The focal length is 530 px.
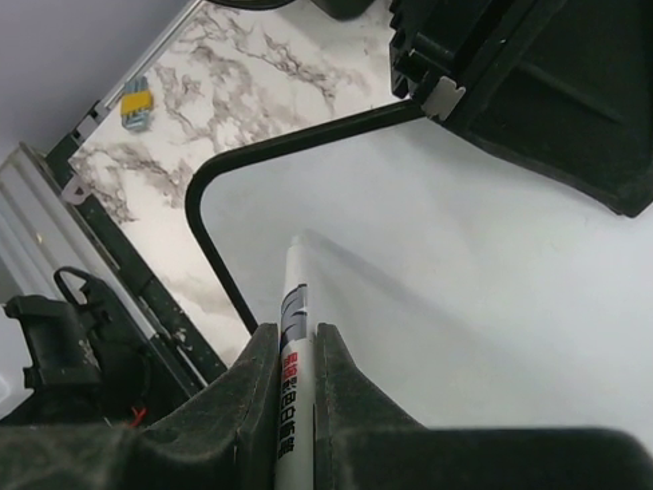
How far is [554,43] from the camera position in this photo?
5.57 inches

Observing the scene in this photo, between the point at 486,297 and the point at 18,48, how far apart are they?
50.0cm

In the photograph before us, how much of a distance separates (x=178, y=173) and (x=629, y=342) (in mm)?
401

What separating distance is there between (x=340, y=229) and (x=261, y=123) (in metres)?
0.308

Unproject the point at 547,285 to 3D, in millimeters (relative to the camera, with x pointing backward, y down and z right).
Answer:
(-199, 16, 84)

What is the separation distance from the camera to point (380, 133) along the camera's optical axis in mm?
173

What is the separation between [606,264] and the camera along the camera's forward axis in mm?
192

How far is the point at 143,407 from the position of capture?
1.428 feet

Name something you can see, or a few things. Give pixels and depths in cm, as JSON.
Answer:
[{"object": "white marker", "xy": [293, 346], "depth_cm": 12.3}]

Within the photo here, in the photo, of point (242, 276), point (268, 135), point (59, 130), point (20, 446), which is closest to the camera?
point (20, 446)

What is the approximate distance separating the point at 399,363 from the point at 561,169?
0.107 m

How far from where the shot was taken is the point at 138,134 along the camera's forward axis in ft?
1.712

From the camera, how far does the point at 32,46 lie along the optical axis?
50.3 centimetres

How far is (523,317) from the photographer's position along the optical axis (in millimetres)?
208

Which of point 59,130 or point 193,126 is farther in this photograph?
point 59,130

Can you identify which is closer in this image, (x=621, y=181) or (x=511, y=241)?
(x=621, y=181)

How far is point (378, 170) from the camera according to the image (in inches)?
7.07

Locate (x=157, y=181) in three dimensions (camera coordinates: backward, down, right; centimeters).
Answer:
(-50.1, -6.0, -16.1)
